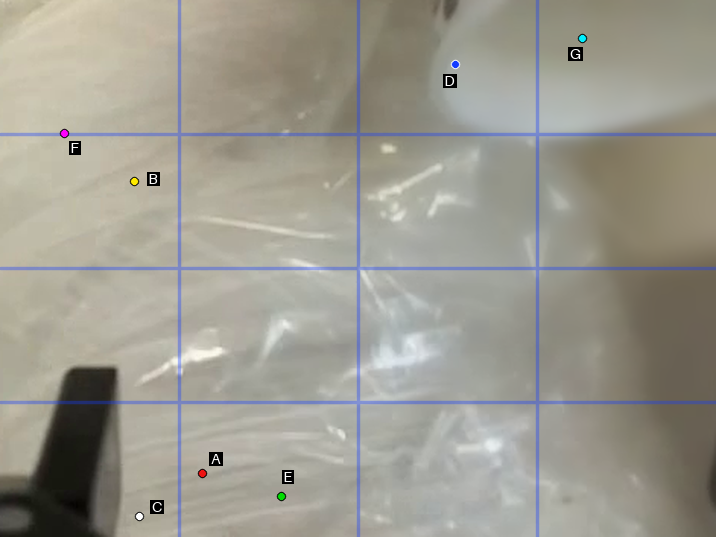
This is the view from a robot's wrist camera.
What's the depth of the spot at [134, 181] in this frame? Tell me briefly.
About 313 millimeters from the camera.
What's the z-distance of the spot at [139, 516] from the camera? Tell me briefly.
Looks like 283 millimeters.
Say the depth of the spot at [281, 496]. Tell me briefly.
283 millimeters from the camera.
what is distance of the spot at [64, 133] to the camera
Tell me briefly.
325 millimeters from the camera.
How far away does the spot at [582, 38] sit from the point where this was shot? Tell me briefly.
Around 239 millimeters.
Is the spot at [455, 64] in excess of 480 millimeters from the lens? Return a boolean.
False
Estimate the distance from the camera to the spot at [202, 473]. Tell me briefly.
Close to 284 millimeters.
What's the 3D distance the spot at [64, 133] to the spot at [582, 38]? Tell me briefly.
About 159 millimeters apart.
